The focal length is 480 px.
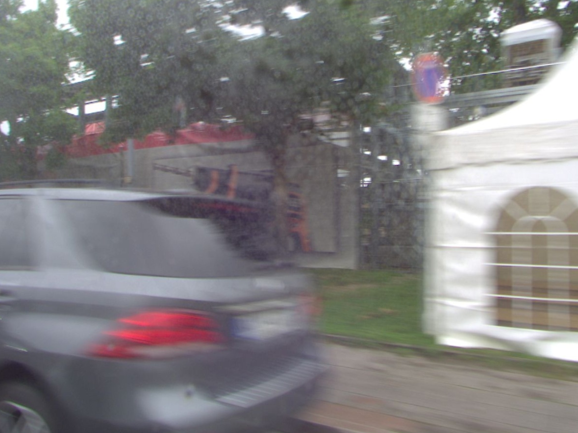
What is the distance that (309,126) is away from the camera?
10240mm

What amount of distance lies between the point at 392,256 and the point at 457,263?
5538 mm

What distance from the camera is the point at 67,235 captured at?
8.08 ft

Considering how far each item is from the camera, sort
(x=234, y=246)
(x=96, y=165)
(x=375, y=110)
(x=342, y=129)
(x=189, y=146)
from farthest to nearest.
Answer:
(x=96, y=165) → (x=189, y=146) → (x=342, y=129) → (x=375, y=110) → (x=234, y=246)

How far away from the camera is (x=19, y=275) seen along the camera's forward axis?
2466mm

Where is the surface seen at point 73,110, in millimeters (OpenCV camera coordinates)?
(-7353, -3465, 16031)

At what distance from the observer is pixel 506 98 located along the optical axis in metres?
10.3

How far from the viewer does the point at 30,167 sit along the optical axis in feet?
45.9

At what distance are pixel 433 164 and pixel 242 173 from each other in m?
7.89

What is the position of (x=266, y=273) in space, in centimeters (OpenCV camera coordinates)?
(-13, 31, 270)

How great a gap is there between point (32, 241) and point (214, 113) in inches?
357

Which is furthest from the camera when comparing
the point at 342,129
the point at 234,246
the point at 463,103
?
the point at 342,129

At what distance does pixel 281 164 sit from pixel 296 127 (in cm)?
83

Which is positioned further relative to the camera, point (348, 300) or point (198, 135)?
point (198, 135)

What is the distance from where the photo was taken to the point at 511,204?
5059 mm

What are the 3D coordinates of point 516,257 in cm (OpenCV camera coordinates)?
(412, 71, 900)

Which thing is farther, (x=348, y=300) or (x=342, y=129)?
(x=342, y=129)

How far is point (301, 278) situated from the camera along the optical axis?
10.1 ft

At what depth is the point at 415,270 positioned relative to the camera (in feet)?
36.5

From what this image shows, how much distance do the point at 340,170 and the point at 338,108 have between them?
2.51 metres

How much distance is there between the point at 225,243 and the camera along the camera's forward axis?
11.9 ft

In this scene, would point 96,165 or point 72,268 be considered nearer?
point 72,268

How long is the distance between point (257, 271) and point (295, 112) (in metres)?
6.30
